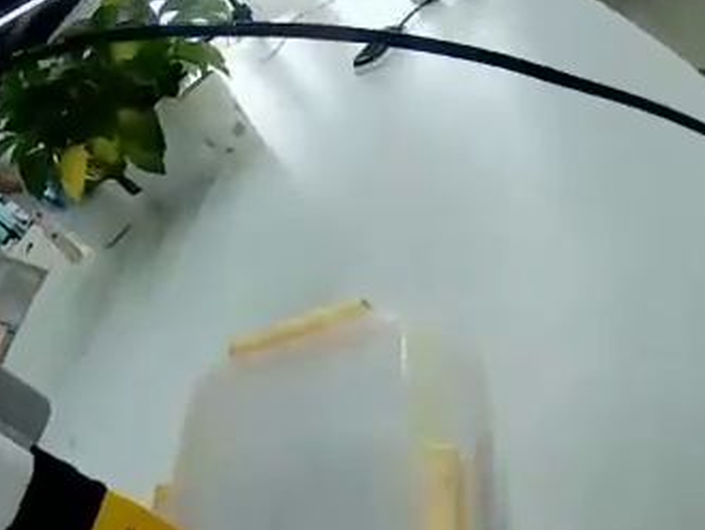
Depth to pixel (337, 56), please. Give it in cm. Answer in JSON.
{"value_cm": 68.6}
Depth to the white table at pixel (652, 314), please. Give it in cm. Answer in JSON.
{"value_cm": 17.1}
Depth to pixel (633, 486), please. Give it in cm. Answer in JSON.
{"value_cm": 13.0}
